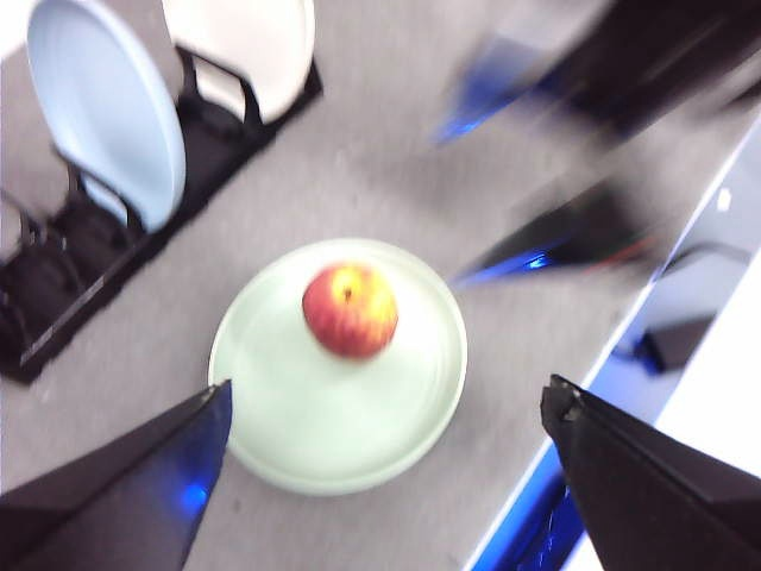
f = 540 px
Input: Could a parallel gripper set to 20 cm close around the apple at <351, 309>? Return a boolean.
Output: true
Input: How far away from the viewer does the apple at <351, 309> sit?
Output: 37.9 cm or so.
Input: The plate rack at <70, 296> vs the green plate at <297, 439>, which is nearer the lens?
Output: Closer: the green plate
